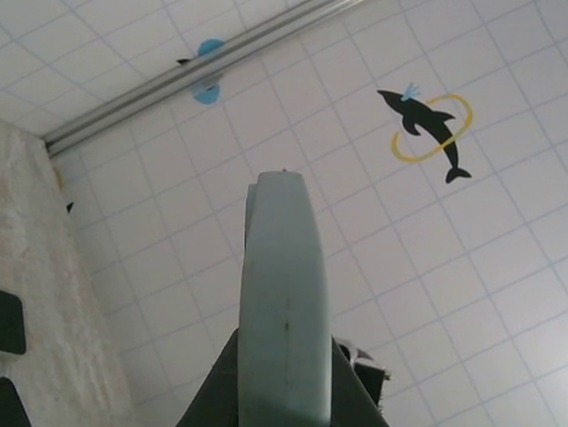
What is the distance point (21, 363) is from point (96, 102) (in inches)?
16.92

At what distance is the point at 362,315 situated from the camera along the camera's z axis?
0.73 metres

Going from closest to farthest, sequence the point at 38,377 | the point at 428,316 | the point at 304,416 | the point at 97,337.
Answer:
the point at 304,416
the point at 38,377
the point at 97,337
the point at 428,316

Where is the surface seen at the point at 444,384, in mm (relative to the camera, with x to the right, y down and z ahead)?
(229, 243, 704)

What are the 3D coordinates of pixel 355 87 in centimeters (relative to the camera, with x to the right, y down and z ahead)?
(11.5, -20.0, 76.1)

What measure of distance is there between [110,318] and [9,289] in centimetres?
25.8

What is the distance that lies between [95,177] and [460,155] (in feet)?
1.94

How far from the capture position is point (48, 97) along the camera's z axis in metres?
0.70

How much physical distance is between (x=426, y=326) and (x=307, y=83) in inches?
16.34

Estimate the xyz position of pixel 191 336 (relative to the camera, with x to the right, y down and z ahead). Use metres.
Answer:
(-0.144, 0.189, 0.754)

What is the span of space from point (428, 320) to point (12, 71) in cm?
66.9

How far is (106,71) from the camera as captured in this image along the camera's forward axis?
0.70 meters

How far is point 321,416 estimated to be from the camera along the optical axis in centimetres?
6.5

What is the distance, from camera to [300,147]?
764 millimetres

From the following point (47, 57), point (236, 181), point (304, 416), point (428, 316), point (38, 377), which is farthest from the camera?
point (236, 181)

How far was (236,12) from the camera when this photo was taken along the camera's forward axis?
705mm

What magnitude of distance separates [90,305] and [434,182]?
0.53 metres

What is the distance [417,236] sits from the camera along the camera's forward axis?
28.69 inches

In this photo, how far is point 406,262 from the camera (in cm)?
72.7

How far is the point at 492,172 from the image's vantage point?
72.4 centimetres

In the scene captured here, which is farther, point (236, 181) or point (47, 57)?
point (236, 181)

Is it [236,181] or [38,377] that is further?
[236,181]

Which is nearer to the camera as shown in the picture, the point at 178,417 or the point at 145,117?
the point at 178,417
